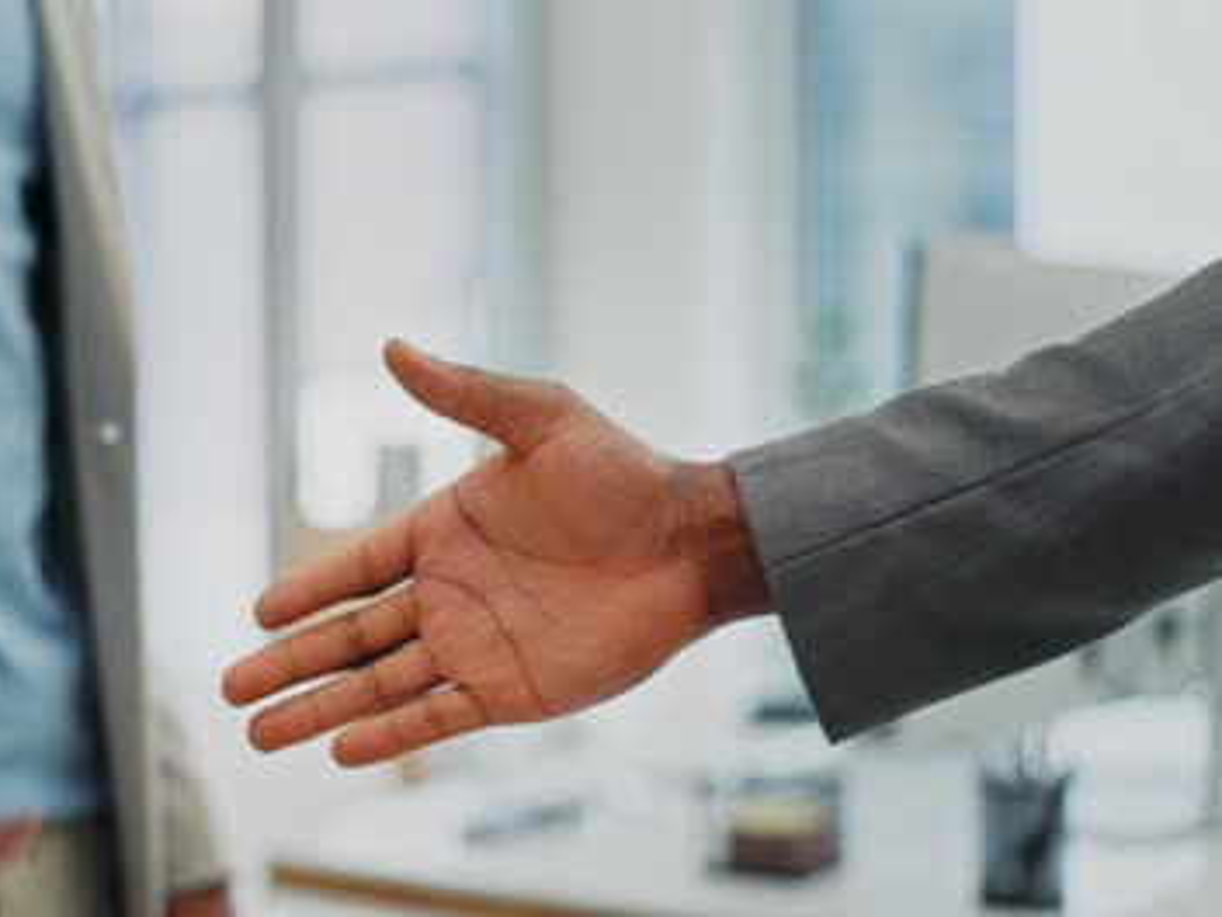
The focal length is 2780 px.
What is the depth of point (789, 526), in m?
1.448
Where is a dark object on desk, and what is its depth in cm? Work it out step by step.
Position in the image: (1025, 838)
Edges: (1022, 772), (1025, 904)
Span in pixels = sqrt((1025 - 1022)^2 + (904 - 772)^2) = 132 px
Actual span: about 10.0 cm
Distance = focal length * actual span / span in pixels = 2780 * 10.0 / 132 = 210.6 cm
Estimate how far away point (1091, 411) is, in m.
1.442
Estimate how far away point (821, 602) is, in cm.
144.5
